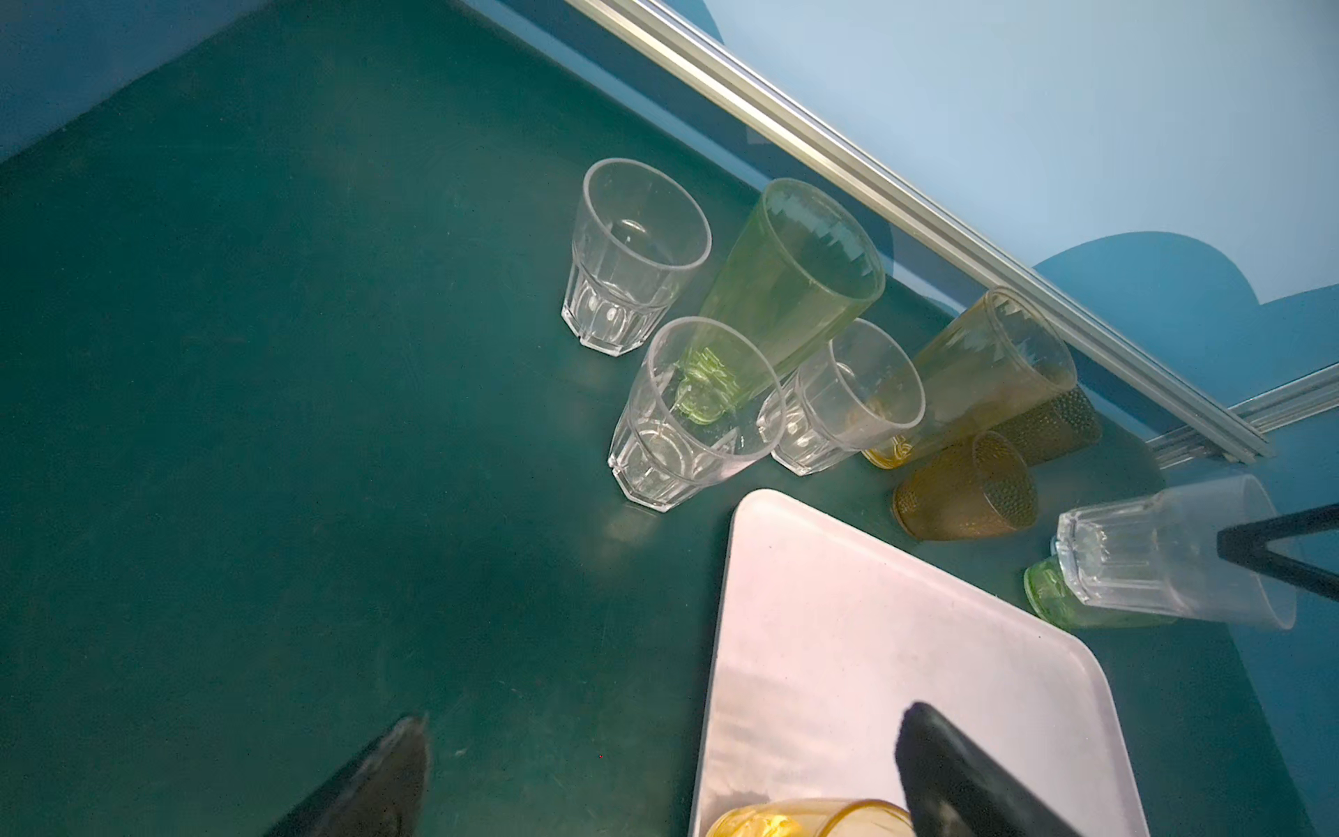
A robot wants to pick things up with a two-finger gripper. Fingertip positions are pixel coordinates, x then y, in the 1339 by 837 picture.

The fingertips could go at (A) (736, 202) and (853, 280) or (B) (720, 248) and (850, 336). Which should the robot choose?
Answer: B

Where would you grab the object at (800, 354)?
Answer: [[720, 246], [849, 339]]

